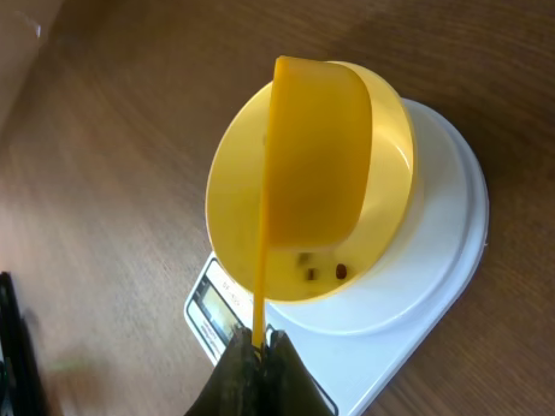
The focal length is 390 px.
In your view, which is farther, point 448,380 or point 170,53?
point 170,53

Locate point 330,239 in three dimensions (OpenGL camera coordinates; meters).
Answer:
(0.015, -0.009, -0.112)

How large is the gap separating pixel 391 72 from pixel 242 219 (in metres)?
0.15

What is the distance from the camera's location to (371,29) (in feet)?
0.95

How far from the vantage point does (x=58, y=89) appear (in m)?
0.66

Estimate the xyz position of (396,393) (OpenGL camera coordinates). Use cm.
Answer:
(6.6, -10.4, -21.8)

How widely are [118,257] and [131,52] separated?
28.4 cm

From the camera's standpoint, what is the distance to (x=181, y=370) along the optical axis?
323 mm

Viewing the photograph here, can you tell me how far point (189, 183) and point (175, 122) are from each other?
0.08 metres

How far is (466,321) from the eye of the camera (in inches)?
8.13

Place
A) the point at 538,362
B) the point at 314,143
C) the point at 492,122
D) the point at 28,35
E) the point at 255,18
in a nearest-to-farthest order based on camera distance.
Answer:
the point at 314,143 < the point at 538,362 < the point at 492,122 < the point at 255,18 < the point at 28,35

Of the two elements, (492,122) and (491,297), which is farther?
(492,122)

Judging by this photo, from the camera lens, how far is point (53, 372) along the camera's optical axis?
1.468ft

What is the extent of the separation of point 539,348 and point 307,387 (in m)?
0.17

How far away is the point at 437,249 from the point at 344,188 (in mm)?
100

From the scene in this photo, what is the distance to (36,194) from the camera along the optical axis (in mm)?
606

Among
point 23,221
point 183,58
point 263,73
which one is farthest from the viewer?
point 23,221

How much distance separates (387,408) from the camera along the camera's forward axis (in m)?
0.22

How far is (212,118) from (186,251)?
0.13 m

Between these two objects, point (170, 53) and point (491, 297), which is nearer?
point (491, 297)

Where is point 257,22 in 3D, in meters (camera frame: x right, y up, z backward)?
(-0.020, 0.178, -0.372)

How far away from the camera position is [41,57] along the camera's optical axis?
2.498 feet

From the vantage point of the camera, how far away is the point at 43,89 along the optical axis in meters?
0.70
